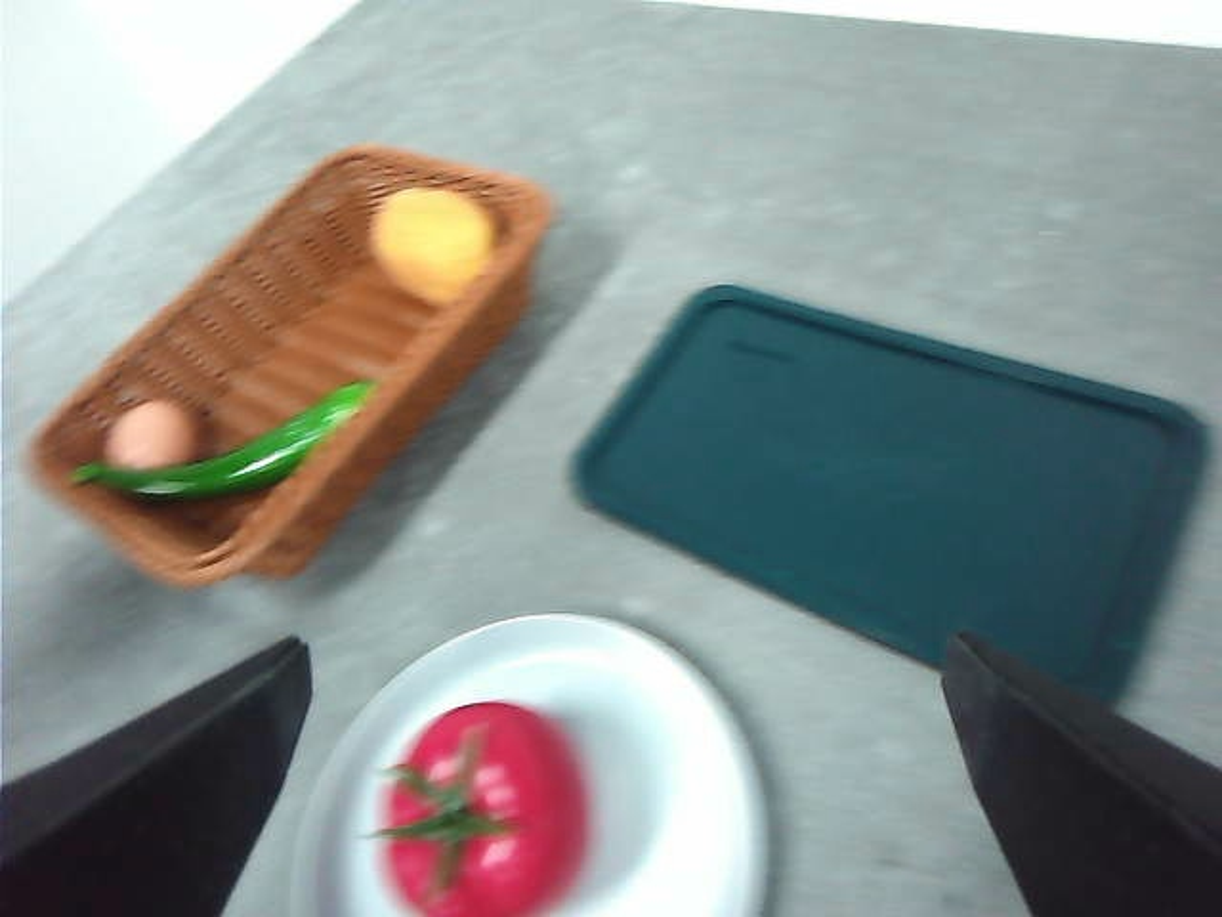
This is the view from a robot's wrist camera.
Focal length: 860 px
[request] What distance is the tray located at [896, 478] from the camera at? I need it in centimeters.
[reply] 40.3 cm.
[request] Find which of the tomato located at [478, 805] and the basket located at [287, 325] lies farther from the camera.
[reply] The basket.
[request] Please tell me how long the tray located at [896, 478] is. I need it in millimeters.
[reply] 264 mm.
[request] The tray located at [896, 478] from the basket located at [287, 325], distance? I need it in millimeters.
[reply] 395 mm.
